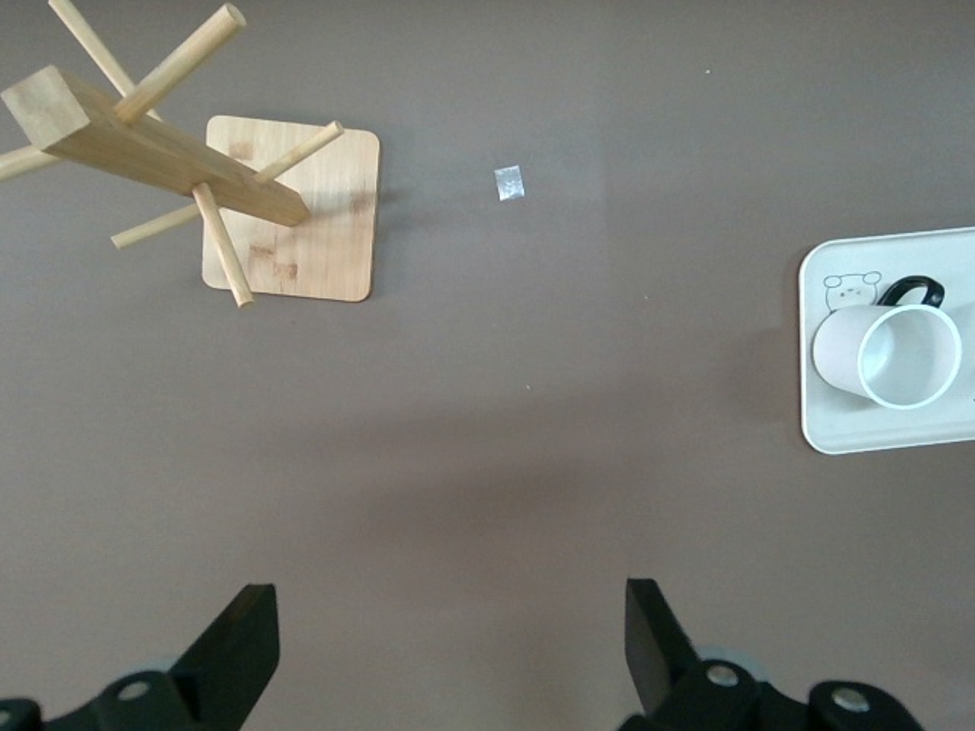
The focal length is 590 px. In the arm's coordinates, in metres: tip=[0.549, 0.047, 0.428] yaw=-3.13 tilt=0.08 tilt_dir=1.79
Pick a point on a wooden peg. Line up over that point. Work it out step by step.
Wooden peg: pixel (204, 197)
Spot straight below the gripper: (475, 364)
Error right in the image ≈ -0.152 m
Error up in the image ≈ 0.137 m
Image right, in the arm's axes = (cos(yaw), sin(yaw)) = (cos(-3.13), sin(-3.13)) = (-1.000, -0.012)
Image up, in the arm's axes = (-sin(yaw), cos(yaw)) = (0.012, -1.000)
Move = error right · image right + error up · image up = -0.152 · (-1.000, -0.012) + 0.137 · (0.012, -1.000) = (0.154, -0.135) m
Target = tip + move = (0.549, 0.047) + (0.154, -0.135) = (0.703, -0.088) m
Length of the move = √(0.154² + (-0.135)²) = 0.205 m
Lined up to begin with (within 0.02 m)? 0.205 ≥ 0.02, so no
